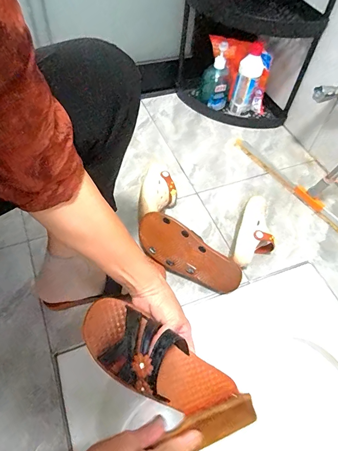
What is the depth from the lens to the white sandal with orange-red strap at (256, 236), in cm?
68.3
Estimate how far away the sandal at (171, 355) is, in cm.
40.8
